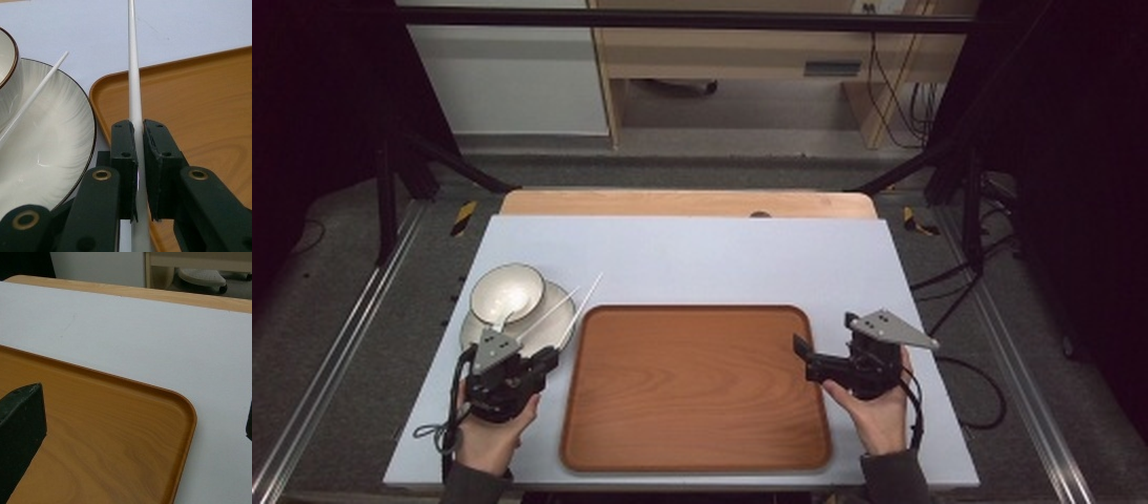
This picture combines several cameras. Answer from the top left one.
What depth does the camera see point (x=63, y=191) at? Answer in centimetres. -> Its depth is about 15.6 centimeters.
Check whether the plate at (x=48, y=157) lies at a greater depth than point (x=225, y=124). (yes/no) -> No.
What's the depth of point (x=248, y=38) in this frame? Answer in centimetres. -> 35.0 centimeters from the camera.
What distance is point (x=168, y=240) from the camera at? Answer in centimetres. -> 16.2 centimeters.
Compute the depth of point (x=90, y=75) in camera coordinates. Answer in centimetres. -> I'd say 26.0 centimeters.
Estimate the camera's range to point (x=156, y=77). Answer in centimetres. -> Roughly 26.7 centimeters.
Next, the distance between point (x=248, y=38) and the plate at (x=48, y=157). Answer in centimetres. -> Looks like 33.6 centimeters.
